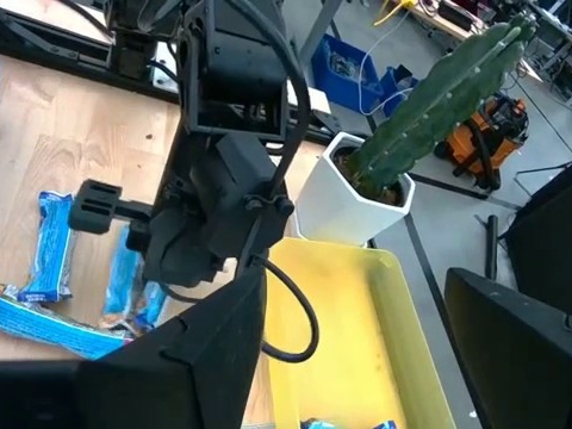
Distance to the point at column 467, row 209 exceeds distance to the point at column 72, row 354 by how much? Reply in plain English.
Around 2185 mm, I think.

Which one is closer to the lens, the point at column 471, row 403 or the point at column 533, row 248, in this image? Reply in plain English.
The point at column 471, row 403 is nearer.

does the point at column 222, row 317 exceed 50 mm in distance from the camera
(yes/no)
Yes.

